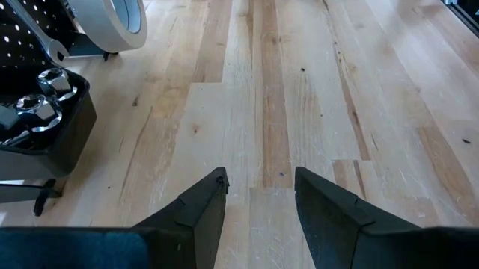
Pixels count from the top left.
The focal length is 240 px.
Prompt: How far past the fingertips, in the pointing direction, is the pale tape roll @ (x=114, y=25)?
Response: 199 mm

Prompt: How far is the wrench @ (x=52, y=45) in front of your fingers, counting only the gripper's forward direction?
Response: 169 mm

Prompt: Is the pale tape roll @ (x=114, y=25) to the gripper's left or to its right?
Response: left

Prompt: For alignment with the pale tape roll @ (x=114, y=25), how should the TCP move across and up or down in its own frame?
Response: left: 154 mm, then up: 81 mm

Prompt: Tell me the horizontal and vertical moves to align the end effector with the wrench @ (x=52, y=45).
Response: left: 207 mm, then up: 59 mm

